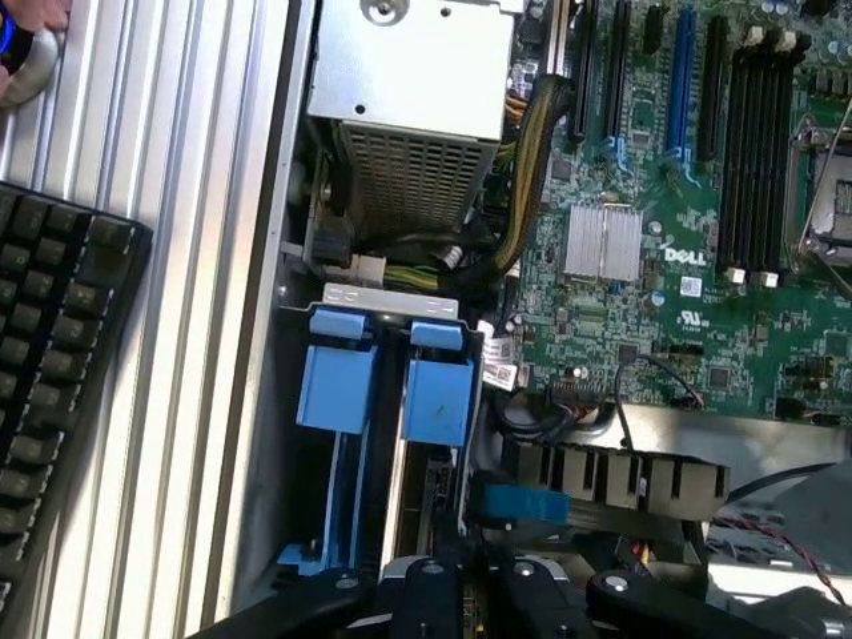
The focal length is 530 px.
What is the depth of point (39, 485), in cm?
28.2
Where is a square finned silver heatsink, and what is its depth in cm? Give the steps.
Location: (602, 233)
Endpoints: (565, 239), (640, 244)
Size in pixels = √((640 - 565)² + (244 - 239)²) = 75 px
True size ≈ 4.5 cm
Distance from the camera = focal length × true size / size in pixels = 530 × 4.5 / 75 = 31.8 cm
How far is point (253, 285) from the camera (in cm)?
15.5
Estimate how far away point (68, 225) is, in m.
0.286
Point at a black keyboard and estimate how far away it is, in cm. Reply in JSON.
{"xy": [72, 260], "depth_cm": 29.1}
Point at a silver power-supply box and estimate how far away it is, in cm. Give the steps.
Location: (409, 72)
Endpoints: (321, 117), (502, 117)
Size in pixels = 502 - 321 = 181 px
True size ≈ 5.7 cm
Distance from the camera = focal length × true size / size in pixels = 530 × 5.7 / 181 = 16.7 cm
